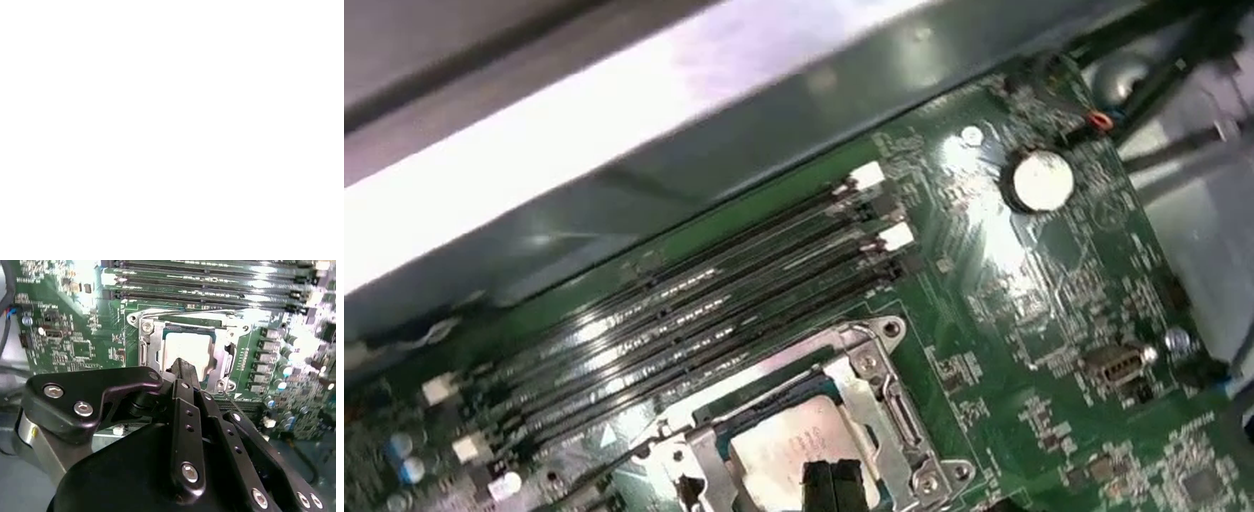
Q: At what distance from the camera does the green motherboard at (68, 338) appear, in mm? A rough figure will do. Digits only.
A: 180
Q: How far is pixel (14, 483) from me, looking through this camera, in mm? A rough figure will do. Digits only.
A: 166
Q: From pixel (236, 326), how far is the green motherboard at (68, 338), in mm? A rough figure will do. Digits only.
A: 144
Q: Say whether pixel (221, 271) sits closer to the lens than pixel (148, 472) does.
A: no
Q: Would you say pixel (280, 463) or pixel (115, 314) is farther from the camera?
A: pixel (115, 314)
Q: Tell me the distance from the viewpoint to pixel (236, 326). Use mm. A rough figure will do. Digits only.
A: 173
